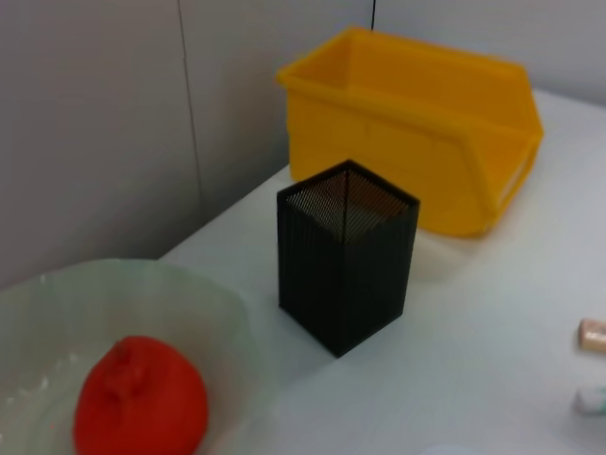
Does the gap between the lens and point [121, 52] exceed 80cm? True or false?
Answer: false
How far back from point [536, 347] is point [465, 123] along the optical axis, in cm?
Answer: 14.5
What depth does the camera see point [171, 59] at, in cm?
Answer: 51.0
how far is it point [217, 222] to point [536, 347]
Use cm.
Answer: 29.1
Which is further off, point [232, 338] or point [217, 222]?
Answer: point [217, 222]
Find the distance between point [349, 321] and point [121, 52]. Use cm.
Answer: 27.2
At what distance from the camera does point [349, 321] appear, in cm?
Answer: 41.1
